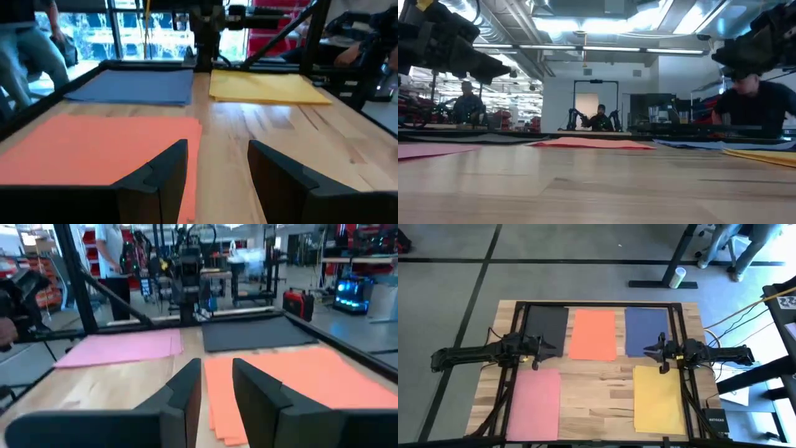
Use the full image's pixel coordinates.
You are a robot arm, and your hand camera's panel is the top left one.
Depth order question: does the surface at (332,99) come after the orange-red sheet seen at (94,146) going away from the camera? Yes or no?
Yes
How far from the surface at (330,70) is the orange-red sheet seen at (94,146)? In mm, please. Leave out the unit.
817
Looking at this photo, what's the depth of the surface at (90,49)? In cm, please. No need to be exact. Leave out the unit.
305
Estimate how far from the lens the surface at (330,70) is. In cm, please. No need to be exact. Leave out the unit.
75
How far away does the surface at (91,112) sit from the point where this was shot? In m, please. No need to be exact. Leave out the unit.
0.42
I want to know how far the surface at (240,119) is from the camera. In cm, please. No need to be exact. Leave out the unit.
42
